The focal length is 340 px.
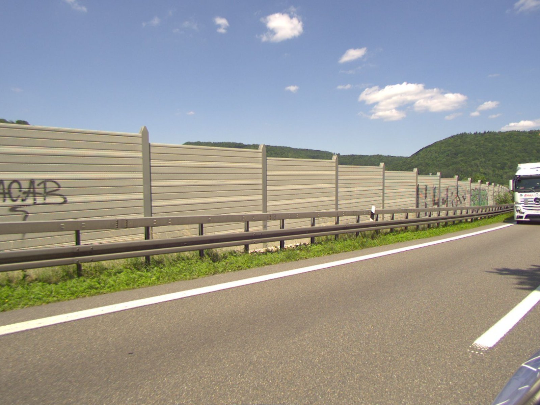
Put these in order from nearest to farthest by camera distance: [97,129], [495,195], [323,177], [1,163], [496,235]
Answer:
[1,163] < [97,129] < [323,177] < [496,235] < [495,195]

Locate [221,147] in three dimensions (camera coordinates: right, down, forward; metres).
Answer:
(-1.45, -1.58, 9.89)

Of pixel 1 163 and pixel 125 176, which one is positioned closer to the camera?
pixel 1 163

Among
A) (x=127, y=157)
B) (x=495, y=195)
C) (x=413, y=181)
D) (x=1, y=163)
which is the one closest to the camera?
(x=1, y=163)

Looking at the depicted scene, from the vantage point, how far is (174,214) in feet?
24.1

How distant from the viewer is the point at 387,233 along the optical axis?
13.2 meters

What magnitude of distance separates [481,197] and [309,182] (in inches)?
1010

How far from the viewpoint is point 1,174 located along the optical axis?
6464mm

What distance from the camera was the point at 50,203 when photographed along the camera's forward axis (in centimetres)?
704

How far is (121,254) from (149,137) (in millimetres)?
3333

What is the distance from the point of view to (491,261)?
8.28 meters

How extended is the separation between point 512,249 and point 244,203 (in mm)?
8275

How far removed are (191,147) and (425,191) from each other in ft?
52.7

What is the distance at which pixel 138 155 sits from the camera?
27.0 feet

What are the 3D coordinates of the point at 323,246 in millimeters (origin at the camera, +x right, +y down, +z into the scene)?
(1546, 1248, 9835)

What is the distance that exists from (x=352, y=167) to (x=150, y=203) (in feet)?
30.0

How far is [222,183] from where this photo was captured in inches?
393

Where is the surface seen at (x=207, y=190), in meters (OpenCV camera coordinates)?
(-1.81, -0.32, 9.66)

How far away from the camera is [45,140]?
693cm

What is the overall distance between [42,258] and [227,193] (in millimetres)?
5395

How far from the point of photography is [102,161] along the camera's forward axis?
769 centimetres

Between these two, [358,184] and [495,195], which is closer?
[358,184]

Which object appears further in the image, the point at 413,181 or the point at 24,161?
the point at 413,181
